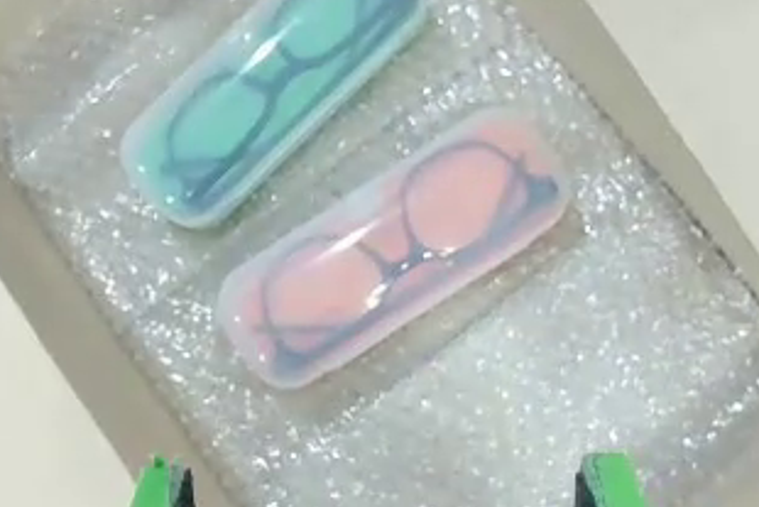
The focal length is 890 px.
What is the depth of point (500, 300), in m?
0.405
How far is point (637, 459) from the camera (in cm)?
38.7
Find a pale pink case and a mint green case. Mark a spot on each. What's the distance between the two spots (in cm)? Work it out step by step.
Pale pink case: pixel (400, 246), depth ≈ 41.3 cm
Mint green case: pixel (272, 79), depth ≈ 43.0 cm
Offset in the image plane ≈ 10.3 cm
Depth offset = 43.0 - 41.3 = 1.7 cm
Straight-line distance = sqrt(offset in the image plane^2 + depth offset^2) = sqrt(10.3^2 + 1.7^2) = 10.4 cm
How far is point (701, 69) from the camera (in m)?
0.344
